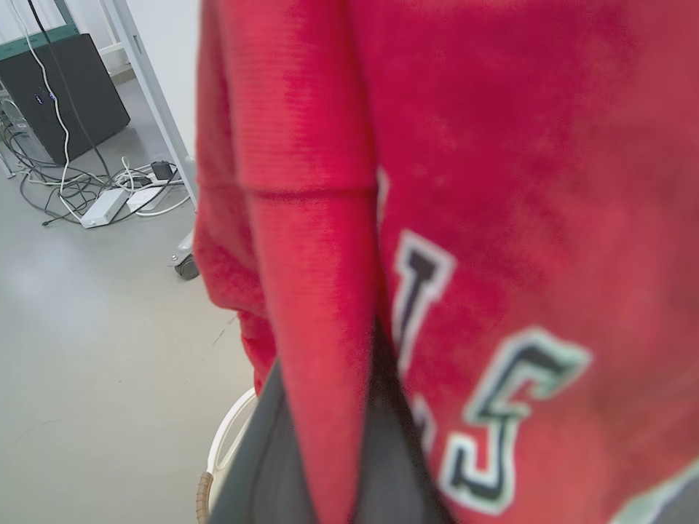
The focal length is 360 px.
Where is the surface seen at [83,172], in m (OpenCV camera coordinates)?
(-1.148, -0.385, 1.466)

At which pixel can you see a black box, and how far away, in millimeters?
(57, 91), 1499 millimeters

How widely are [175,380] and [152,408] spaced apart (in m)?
0.06

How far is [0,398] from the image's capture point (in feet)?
2.19

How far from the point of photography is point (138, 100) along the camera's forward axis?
2.28 metres

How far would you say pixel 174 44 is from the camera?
0.67 metres

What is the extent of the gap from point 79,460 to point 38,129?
1.54 meters

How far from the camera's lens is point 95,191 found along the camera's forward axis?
1.32 meters

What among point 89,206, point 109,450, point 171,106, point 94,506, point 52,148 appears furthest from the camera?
point 52,148

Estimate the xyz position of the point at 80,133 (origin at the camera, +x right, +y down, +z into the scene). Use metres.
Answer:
(-1.301, -0.622, 1.635)

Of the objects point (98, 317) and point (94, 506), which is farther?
point (98, 317)

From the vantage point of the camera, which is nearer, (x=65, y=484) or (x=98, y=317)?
(x=65, y=484)

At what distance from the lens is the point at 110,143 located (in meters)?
1.78

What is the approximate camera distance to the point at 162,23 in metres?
0.65

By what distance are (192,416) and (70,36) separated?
1.94 metres

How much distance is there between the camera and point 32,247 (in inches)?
42.43

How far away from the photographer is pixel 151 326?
77.4 cm

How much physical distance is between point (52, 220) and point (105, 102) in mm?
966
